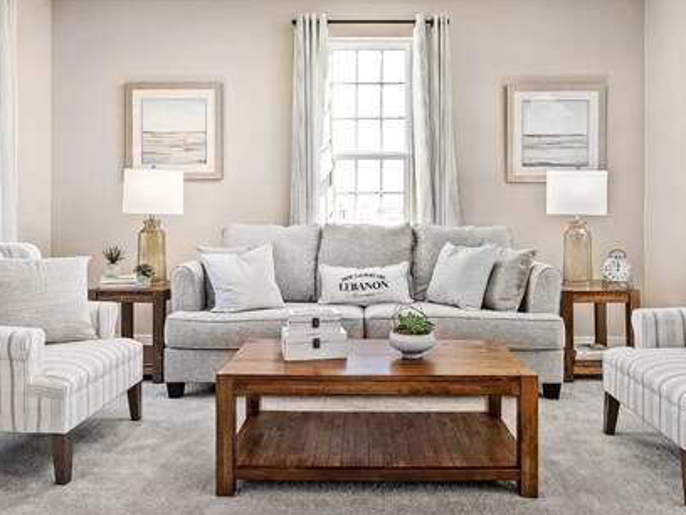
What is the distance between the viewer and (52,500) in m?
2.45

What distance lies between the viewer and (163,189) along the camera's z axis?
4.42m

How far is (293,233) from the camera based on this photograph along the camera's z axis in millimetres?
4500

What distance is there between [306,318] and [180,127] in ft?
9.11

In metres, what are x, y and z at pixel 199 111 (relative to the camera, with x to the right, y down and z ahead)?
(-1.05, -1.07, 4.95)

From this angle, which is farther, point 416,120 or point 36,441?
point 416,120

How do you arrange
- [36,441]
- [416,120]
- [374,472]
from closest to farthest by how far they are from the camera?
1. [374,472]
2. [36,441]
3. [416,120]

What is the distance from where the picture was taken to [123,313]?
438cm

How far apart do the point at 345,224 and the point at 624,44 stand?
8.06ft

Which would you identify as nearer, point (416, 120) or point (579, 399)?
point (579, 399)

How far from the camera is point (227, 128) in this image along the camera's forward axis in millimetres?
4961

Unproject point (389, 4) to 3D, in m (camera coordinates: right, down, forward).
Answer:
(0.34, -1.86, 4.85)

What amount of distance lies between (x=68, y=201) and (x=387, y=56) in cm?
260

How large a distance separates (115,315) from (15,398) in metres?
0.85

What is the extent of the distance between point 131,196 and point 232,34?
1.45m

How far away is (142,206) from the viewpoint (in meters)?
4.40

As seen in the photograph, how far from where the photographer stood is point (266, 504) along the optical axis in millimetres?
2381

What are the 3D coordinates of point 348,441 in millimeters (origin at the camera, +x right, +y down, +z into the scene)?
(26, 714, 2667)

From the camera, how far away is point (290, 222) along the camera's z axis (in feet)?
16.0

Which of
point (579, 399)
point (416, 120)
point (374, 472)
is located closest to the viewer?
point (374, 472)

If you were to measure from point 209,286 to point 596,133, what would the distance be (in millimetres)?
2945

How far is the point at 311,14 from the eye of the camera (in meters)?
4.76
